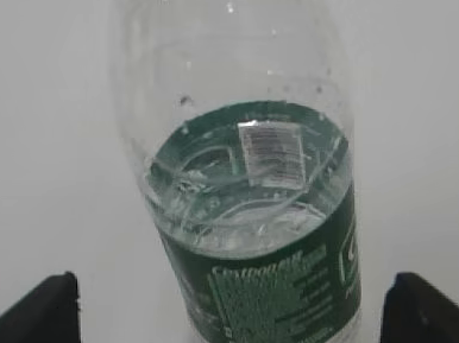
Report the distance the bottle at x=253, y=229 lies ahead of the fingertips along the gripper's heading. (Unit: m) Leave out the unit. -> 0.026
